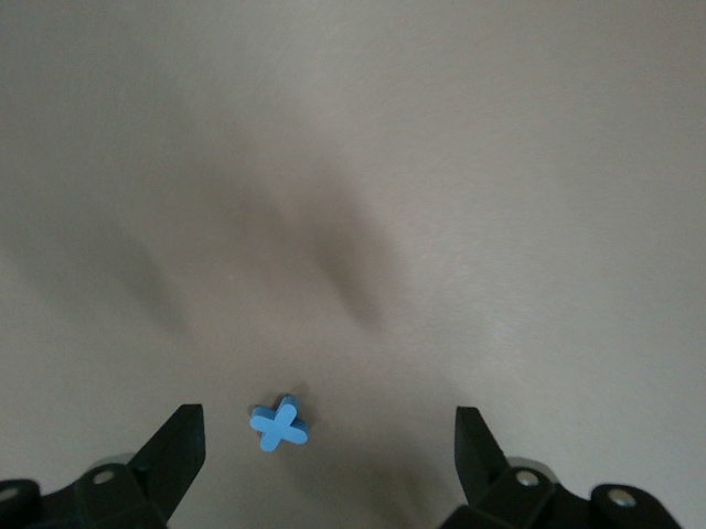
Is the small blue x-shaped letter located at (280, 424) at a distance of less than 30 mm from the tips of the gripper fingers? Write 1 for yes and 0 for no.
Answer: 0
